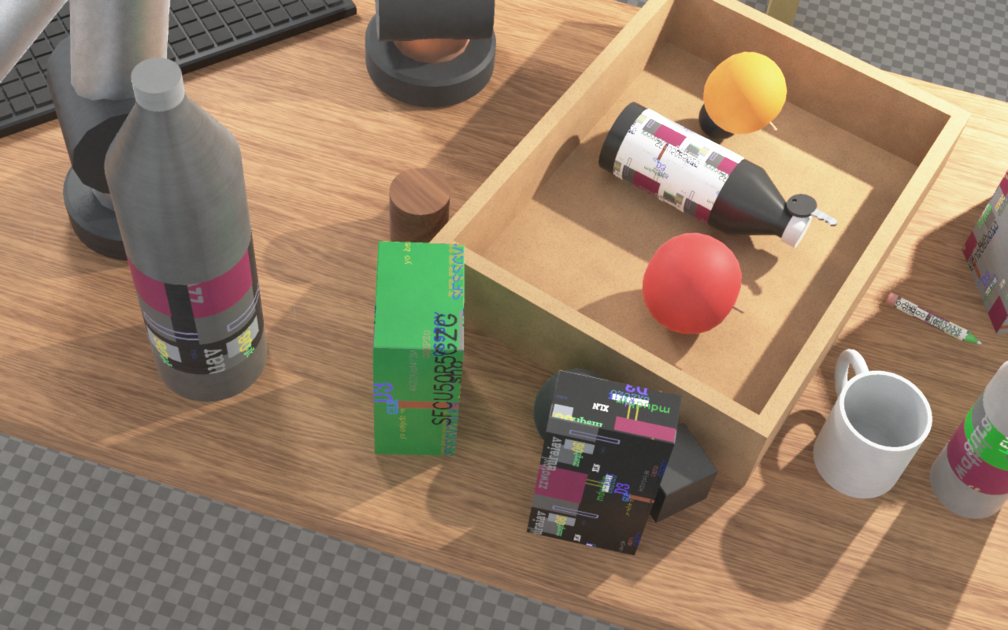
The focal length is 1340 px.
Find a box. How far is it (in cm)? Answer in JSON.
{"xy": [602, 461], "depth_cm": 89.1}
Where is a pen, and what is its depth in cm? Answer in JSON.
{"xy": [931, 318], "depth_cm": 112.7}
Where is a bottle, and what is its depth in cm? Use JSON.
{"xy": [697, 176], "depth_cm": 113.1}
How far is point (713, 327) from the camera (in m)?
1.076
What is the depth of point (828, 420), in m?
1.020
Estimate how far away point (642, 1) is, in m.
2.706
